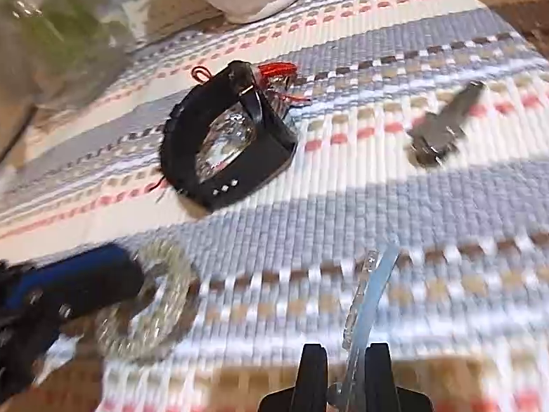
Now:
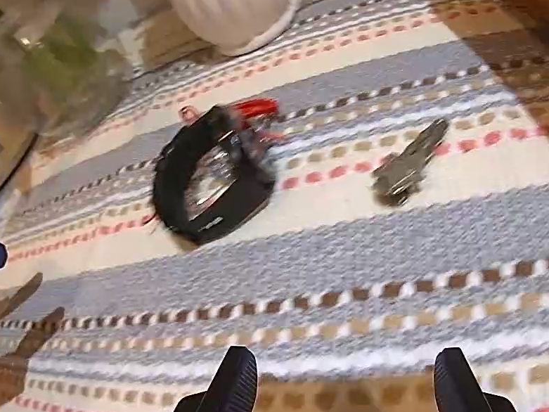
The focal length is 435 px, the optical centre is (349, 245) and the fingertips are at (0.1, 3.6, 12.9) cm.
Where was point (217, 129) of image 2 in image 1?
[237, 84]
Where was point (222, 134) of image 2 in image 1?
[242, 89]
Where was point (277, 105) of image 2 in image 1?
[296, 67]
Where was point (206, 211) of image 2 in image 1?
[218, 175]
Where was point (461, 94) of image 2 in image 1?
[493, 58]
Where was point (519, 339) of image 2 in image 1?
out of view
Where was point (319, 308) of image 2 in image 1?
[352, 276]
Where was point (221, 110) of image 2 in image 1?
[241, 64]
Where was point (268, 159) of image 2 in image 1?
[289, 120]
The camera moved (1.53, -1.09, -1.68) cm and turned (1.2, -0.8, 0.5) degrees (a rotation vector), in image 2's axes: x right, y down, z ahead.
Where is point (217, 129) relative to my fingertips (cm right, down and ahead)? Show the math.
Match in image 1: (237, 84)
Lens distortion: too large to triangulate
Depth ~ 19.7 cm
Right of the camera ~ -6.3 cm
Down from the camera ~ -5.6 cm
Offset = (right, down, depth) - fingertips = (-6.3, -5.6, 19.7) - (0.1, 3.6, 12.9) = (-6.4, -9.2, 6.8) cm
Would closing now pinch that exact spot? no
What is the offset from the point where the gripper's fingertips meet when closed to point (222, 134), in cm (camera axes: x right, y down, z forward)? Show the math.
Match in image 1: (242, 89)
Lens distortion: too large to triangulate
Depth ~ 19.4 cm
Right of the camera ~ -6.0 cm
Down from the camera ~ -5.2 cm
Offset = (right, down, depth) - fingertips = (-6.0, -5.2, 19.4) - (0.1, 3.6, 12.9) = (-6.1, -8.8, 6.5) cm
Would closing now pinch that exact spot? no
